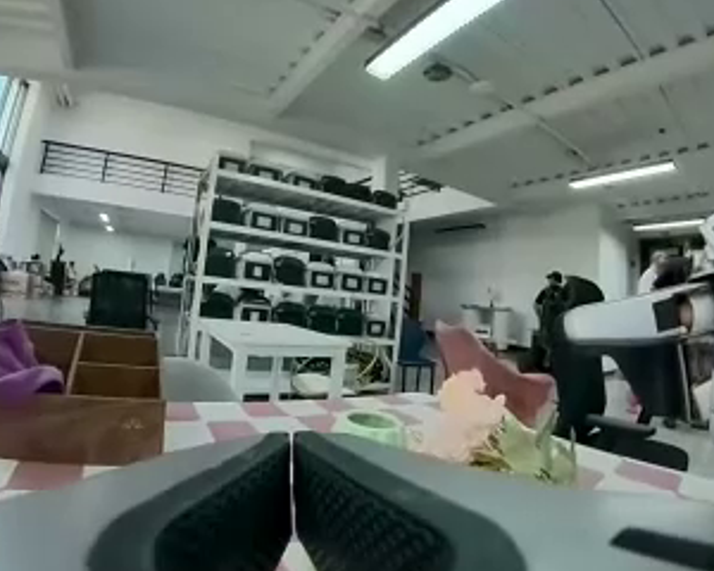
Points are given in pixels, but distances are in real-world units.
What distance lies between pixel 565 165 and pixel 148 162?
5.601m

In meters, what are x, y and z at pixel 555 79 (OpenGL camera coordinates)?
(1.743, 1.687, -2.671)

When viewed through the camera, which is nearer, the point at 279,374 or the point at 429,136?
the point at 279,374

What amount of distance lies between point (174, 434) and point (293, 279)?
2644 millimetres

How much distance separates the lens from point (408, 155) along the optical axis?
4.205 metres

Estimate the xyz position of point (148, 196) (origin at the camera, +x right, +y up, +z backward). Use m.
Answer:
(-2.852, 1.232, -4.321)

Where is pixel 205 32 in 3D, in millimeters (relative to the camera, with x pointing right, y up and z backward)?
(-1096, 1962, -2210)

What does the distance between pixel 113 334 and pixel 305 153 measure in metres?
5.060

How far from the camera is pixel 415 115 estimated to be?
3537 millimetres

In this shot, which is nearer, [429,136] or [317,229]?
[317,229]

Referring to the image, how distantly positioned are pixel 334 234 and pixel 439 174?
2.062 metres

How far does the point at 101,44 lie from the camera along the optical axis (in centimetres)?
213.4

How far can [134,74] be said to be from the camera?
97.52 inches

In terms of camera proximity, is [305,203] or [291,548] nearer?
[291,548]

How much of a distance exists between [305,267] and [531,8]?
101.69 inches

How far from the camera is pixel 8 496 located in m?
0.180

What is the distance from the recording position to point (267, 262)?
285.6 cm

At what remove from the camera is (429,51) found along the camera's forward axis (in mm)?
2490

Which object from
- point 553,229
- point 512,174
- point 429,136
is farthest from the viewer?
point 553,229

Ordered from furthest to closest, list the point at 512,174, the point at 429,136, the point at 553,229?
the point at 553,229, the point at 512,174, the point at 429,136

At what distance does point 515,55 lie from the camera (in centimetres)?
244.9

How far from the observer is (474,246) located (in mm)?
6247

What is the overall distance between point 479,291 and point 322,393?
192.62 inches
